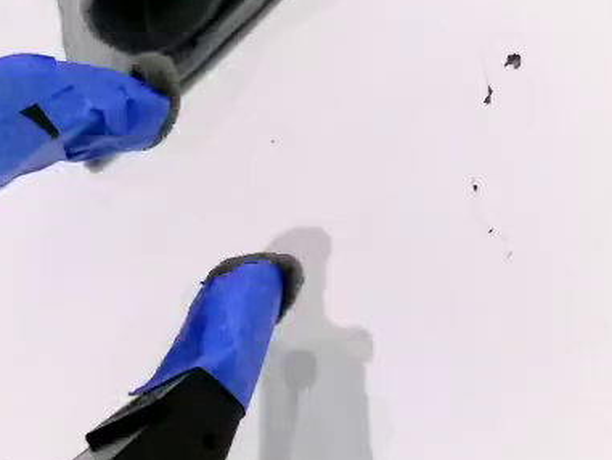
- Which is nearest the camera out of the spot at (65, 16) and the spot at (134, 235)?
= spot at (134, 235)
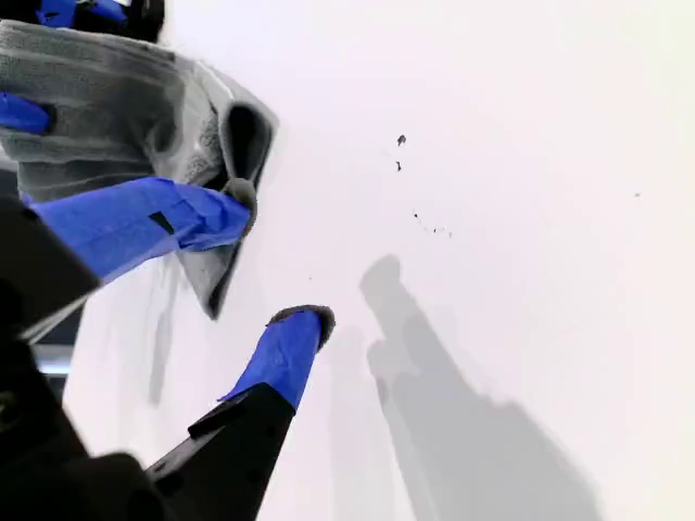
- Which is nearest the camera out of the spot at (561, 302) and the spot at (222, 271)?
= spot at (561, 302)
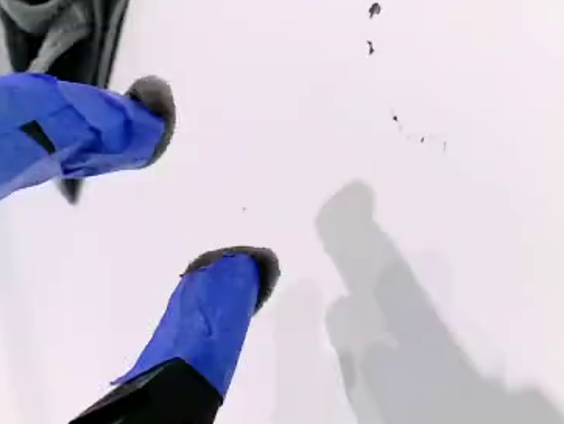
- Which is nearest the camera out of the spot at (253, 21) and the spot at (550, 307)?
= spot at (550, 307)
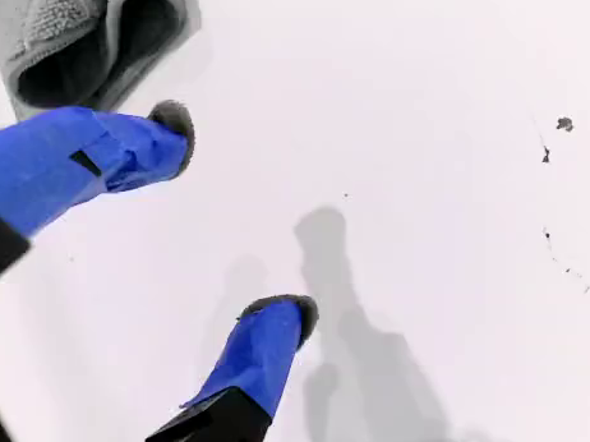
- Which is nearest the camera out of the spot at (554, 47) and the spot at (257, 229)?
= spot at (554, 47)
